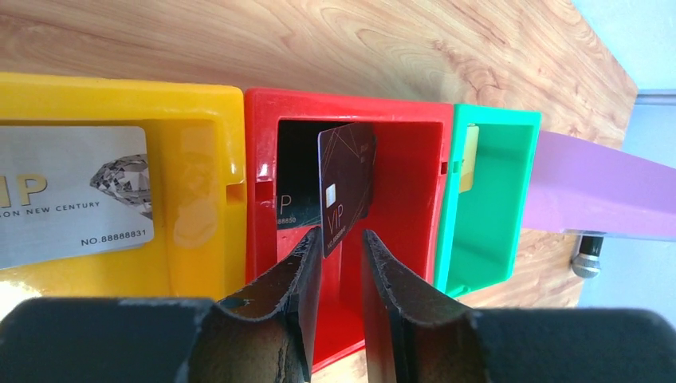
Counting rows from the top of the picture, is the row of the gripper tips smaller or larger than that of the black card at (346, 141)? larger
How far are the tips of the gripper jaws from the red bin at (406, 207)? 7.1cm
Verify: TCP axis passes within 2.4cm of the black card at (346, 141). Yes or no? yes
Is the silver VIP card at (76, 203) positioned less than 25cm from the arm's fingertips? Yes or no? yes
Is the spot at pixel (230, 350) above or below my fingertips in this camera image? below
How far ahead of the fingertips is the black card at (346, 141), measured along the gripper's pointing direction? 4.9cm
